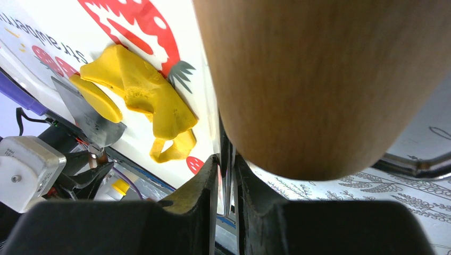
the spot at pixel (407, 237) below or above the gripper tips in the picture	Below.
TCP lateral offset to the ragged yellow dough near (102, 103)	Left: 98 millimeters.
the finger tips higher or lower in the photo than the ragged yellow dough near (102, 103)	Lower.
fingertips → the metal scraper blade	154 millimeters.
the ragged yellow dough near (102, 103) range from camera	180 millimeters.
